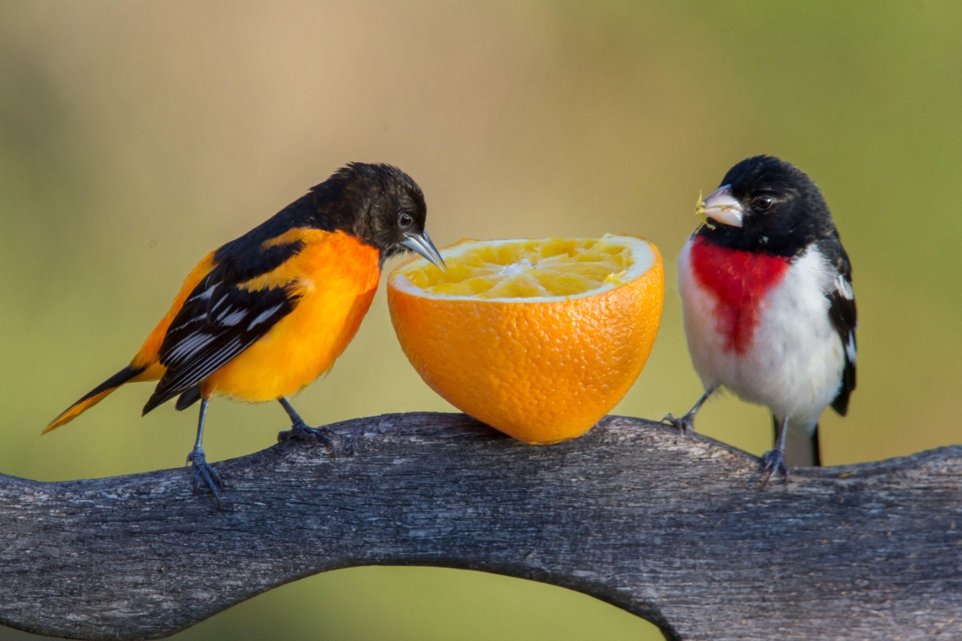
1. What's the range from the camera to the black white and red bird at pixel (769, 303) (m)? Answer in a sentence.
The camera is separated from the black white and red bird at pixel (769, 303) by 0.412 metres.
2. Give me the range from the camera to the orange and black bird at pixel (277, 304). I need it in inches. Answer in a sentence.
The depth of the orange and black bird at pixel (277, 304) is 15.7 inches.
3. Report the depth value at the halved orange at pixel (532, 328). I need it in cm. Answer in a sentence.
Relative to the camera, the halved orange at pixel (532, 328) sits at a depth of 34.9 centimetres.
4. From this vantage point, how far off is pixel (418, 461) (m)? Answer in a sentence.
Looking through the camera, pixel (418, 461) is about 0.396 metres away.
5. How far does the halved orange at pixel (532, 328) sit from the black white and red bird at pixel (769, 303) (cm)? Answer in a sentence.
The black white and red bird at pixel (769, 303) and the halved orange at pixel (532, 328) are 10.1 centimetres apart.
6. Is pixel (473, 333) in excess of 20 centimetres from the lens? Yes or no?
Yes.
